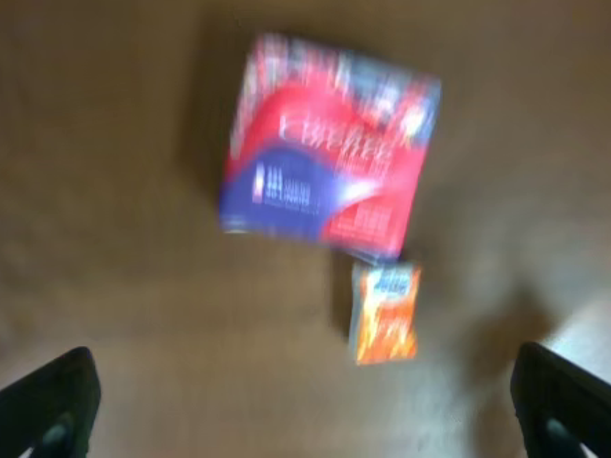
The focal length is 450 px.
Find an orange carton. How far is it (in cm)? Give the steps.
Position in the image: (385, 284)
Edges: (351, 312), (412, 315)
Apparent span = sqrt((412 - 351)^2 + (315 - 312)^2) = 61 px
Physical span: about 4.7 cm
Distance = focal length * physical span / apparent span = 450 * 4.7 / 61 = 34.7 cm
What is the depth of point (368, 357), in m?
0.35
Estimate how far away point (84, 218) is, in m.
0.33
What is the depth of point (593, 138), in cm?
36.6
